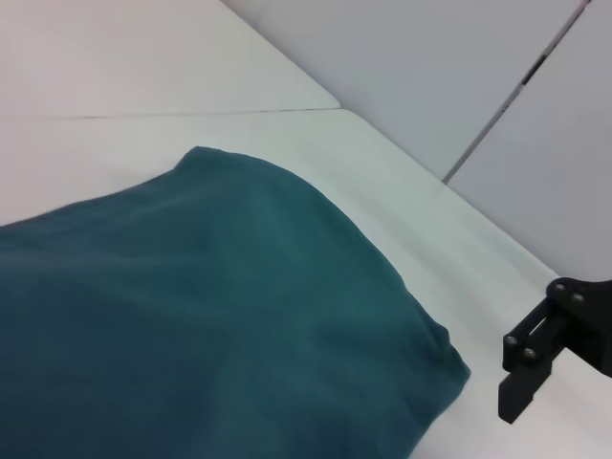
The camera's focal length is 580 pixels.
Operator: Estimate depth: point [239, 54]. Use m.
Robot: approximately 0.751 m
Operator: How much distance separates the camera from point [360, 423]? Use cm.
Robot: approximately 28.0 cm
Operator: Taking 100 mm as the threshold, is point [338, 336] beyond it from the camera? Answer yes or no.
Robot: yes
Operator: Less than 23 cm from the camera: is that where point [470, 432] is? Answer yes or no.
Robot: no
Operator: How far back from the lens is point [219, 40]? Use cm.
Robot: approximately 75.2 cm
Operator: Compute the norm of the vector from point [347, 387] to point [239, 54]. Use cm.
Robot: approximately 56.4 cm
